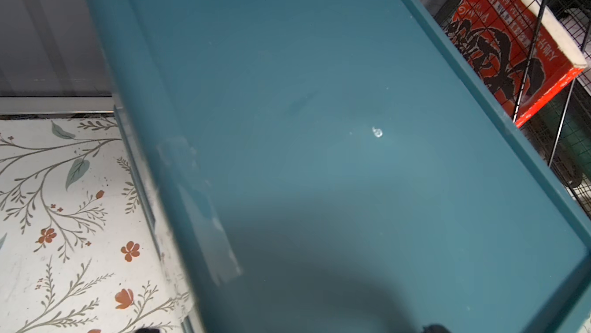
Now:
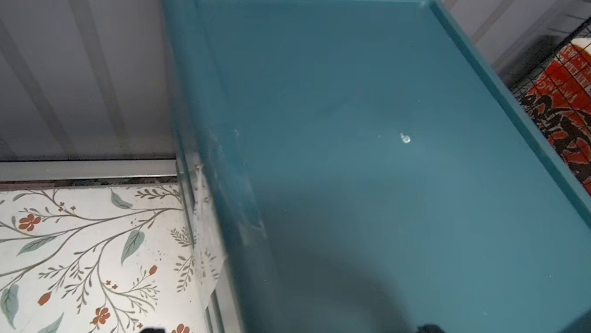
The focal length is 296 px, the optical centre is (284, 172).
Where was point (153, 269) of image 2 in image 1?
[99, 194]
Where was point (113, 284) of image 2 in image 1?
[58, 207]
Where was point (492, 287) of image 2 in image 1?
[368, 110]
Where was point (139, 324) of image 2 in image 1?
[87, 242]
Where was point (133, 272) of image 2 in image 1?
[79, 196]
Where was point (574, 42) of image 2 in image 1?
out of view
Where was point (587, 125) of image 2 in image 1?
[496, 40]
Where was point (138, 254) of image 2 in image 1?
[83, 180]
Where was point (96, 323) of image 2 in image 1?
[42, 242]
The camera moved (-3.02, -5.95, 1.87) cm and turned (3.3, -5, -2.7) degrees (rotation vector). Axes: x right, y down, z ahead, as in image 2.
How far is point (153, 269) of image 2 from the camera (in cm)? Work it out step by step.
Same point in image 1: (99, 194)
Lens distortion: small, but non-square pixels can throw off triangulation
Depth by eye ~ 28.9 cm
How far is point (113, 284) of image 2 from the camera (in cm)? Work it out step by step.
Same point in image 1: (58, 207)
Lens distortion: small, but non-square pixels can throw off triangulation
Depth by eye ~ 27.5 cm
